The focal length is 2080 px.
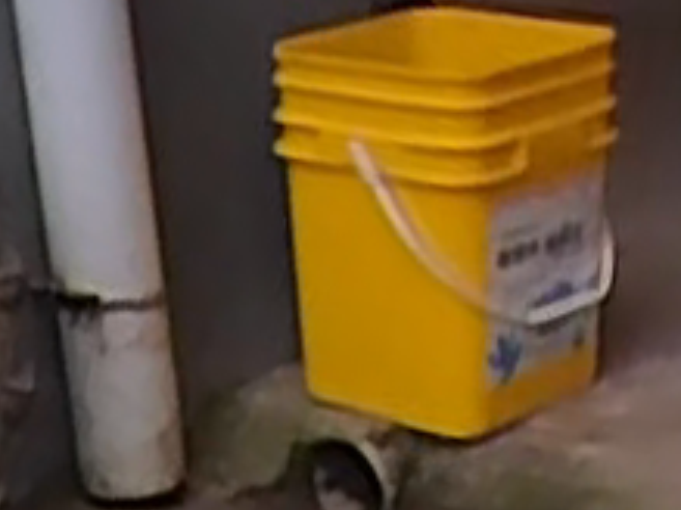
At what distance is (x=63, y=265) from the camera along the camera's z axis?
5.800 ft

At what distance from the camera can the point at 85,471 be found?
184.6 centimetres

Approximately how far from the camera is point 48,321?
173.6 centimetres

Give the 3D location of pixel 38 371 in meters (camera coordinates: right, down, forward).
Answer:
(-0.253, 0.098, 1.733)

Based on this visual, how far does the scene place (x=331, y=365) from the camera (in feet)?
6.380

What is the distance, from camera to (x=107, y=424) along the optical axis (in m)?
1.833

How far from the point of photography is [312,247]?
183.6cm

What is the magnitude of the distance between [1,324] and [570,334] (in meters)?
0.556

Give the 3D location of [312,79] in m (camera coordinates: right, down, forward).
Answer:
(-0.024, -0.152, 1.793)

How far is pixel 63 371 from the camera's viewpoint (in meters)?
1.783

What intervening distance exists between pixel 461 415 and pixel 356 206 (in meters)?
0.259

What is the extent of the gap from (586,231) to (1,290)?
55.8 cm

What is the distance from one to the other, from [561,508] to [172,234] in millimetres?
419

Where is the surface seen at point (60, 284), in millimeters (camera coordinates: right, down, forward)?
(-240, 26, 1772)

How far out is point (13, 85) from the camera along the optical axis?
169.0 centimetres

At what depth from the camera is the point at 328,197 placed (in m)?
1.802

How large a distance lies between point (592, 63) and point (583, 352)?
27.1 centimetres

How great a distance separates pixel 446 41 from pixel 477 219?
0.163 m
